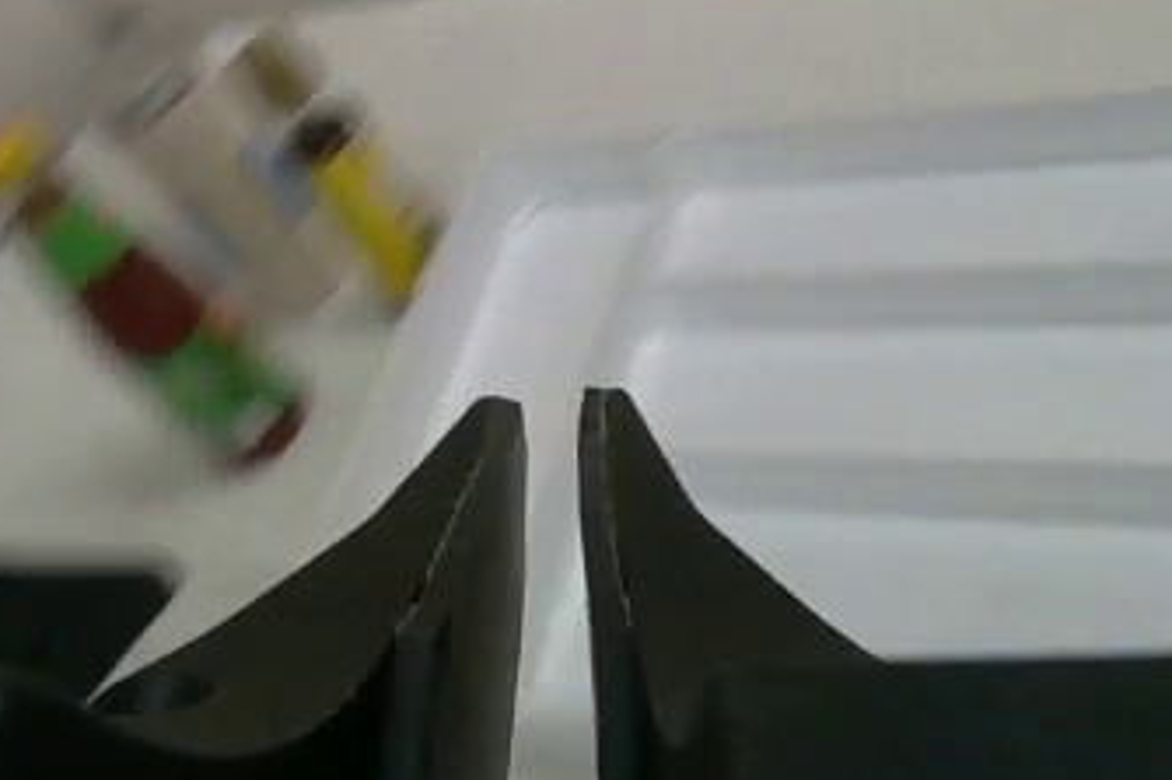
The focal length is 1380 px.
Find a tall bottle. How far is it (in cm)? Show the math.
Position in the image: (215, 376)
Edges: (95, 333), (165, 265)
Span in pixels = √((165 − 95)² + (333 − 265)²) = 98 px
True span ≈ 4.0 cm
Depth = focal length × true span / span in pixels = 1380 × 4.0 / 98 = 56.3 cm
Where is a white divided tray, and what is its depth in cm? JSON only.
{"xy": [991, 372], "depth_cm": 49.8}
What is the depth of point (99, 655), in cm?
40.9
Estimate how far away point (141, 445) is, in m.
0.679
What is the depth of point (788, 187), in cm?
60.0
